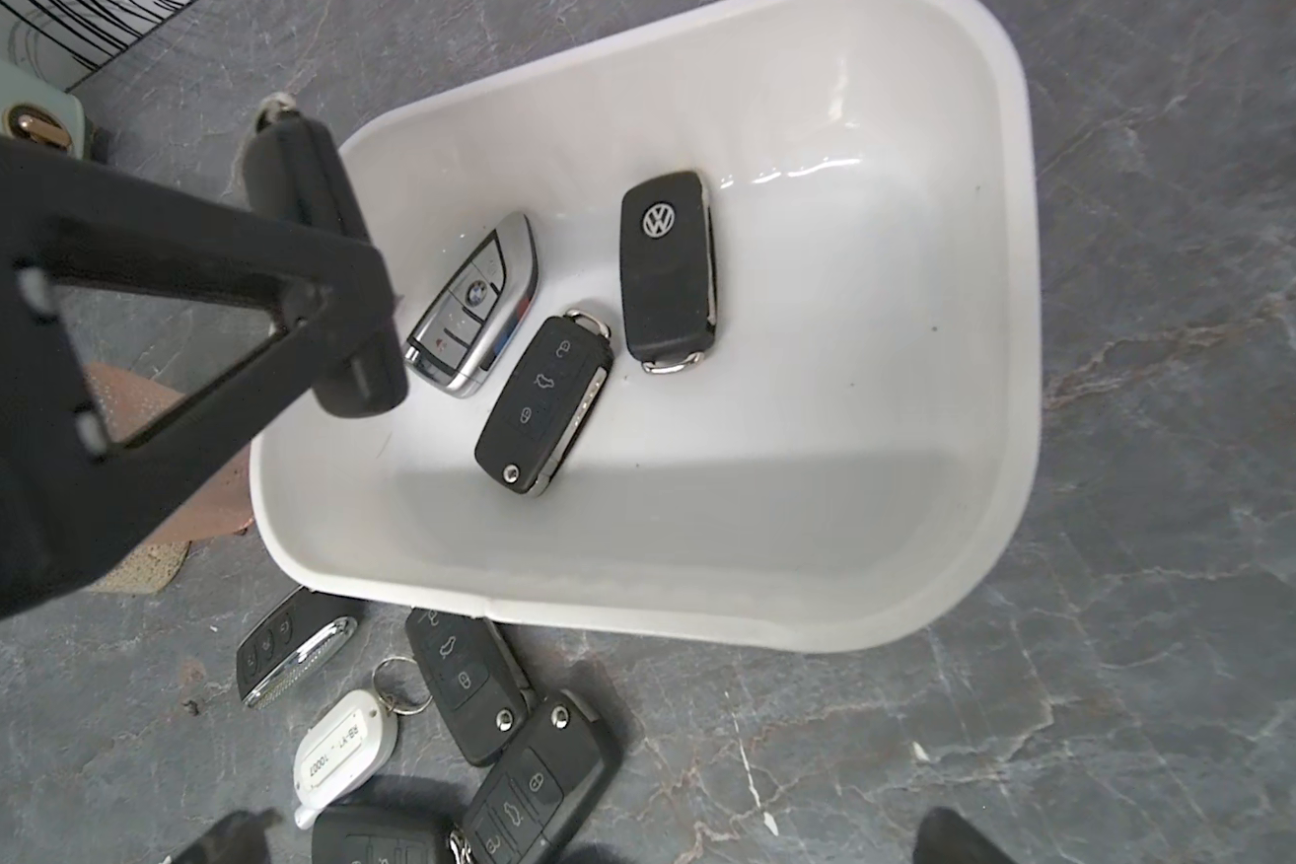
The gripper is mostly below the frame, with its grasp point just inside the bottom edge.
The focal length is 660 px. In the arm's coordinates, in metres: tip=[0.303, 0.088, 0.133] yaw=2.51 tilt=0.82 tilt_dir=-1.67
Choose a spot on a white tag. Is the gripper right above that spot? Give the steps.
White tag: pixel (345, 749)
Where the gripper would land: (794, 711)
Gap right in the image: about -0.175 m
Gap up in the image: about -0.024 m
Image right, in the arm's axes = (cos(yaw), sin(yaw)) = (cos(2.51), sin(2.51)) = (-0.807, 0.590)
Image up, in the arm's axes = (-sin(yaw), cos(yaw)) = (-0.590, -0.807)
Move = gap right * image right + gap up * image up = -0.175 * (-0.807, 0.590) + (-0.024) * (-0.590, -0.807) = (0.155, -0.084) m
New position = tip + move = (0.303, 0.088) + (0.155, -0.084) = (0.458, 0.004) m
Length of the move = sqrt(0.155^2 + (-0.084)^2) = 0.176 m
Lined up (within 0.02 m)? 0.176 >= 0.02, so no
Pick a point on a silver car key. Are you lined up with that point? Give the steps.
Silver car key: pixel (476, 313)
Where the gripper would land: (794, 711)
Gap right in the image: about -0.118 m
Gap up in the image: about 0.139 m
Image right, in the arm's axes = (cos(yaw), sin(yaw)) = (cos(2.51), sin(2.51)) = (-0.807, 0.590)
Image up, in the arm's axes = (-sin(yaw), cos(yaw)) = (-0.590, -0.807)
Move = gap right * image right + gap up * image up = -0.118 * (-0.807, 0.590) + 0.139 * (-0.590, -0.807) = (0.013, -0.182) m
New position = tip + move = (0.303, 0.088) + (0.013, -0.182) = (0.316, -0.094) m
Length of the move = sqrt(0.013^2 + (-0.182)^2) = 0.182 m
Lined up (within 0.02 m)? 0.182 >= 0.02, so no
